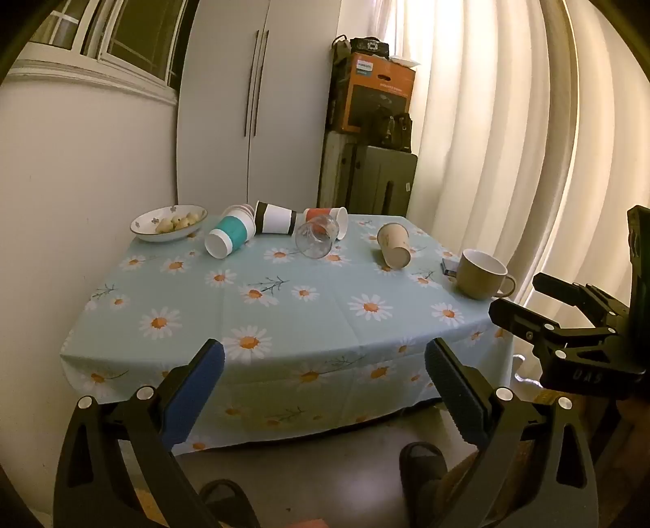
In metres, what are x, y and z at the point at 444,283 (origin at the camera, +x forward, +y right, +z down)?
(0.456, 0.234, 0.023)

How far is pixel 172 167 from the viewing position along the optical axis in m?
1.365

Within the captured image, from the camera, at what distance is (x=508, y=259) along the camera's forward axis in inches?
31.40

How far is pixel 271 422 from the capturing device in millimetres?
338

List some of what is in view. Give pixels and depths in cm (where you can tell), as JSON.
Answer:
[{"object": "beige paper cup", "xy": [393, 245], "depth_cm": 46.1}, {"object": "tan mug", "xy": [481, 274], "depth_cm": 37.8}, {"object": "clear glass", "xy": [317, 238]}, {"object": "blue daisy cloth", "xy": [284, 308], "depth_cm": 34.5}, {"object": "teal-banded paper cup", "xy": [228, 238], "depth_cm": 42.1}]

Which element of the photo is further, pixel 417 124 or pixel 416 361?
pixel 417 124

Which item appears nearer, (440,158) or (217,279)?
(217,279)

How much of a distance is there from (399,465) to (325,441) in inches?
8.00

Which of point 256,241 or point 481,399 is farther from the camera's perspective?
point 256,241

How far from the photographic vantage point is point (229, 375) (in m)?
0.258

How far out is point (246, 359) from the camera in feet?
0.849

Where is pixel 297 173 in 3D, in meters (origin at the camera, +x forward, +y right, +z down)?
(1.633, -0.192, -0.679)

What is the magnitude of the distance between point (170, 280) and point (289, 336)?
23.5cm

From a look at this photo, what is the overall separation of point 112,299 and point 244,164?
4.709ft

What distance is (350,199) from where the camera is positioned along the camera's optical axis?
1397mm

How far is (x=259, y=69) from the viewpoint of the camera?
1.177 meters

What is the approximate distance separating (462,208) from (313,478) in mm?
1218

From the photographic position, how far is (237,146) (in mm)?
1423
